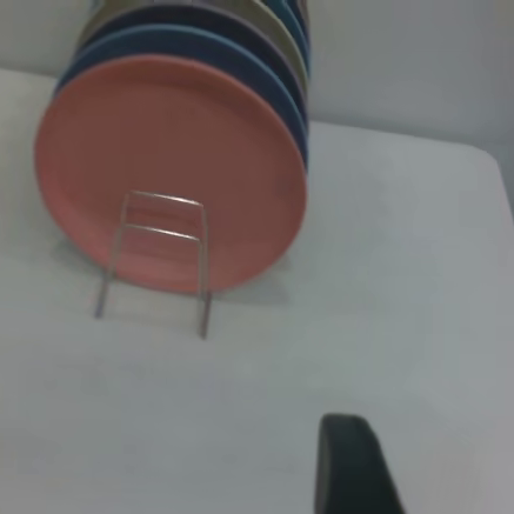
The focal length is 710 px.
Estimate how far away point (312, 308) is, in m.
0.59
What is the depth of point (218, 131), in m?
0.49
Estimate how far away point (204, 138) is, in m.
0.49
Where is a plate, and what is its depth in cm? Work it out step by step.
Location: (164, 124)
Edges: (38, 137), (305, 198)
Span in the image = √((305 - 38)² + (198 - 137)²) = 274 px
Actual span ≈ 19.3 cm
Depth = focal length × actual span / span in the image = 710 × 19.3 / 274 = 50.0 cm
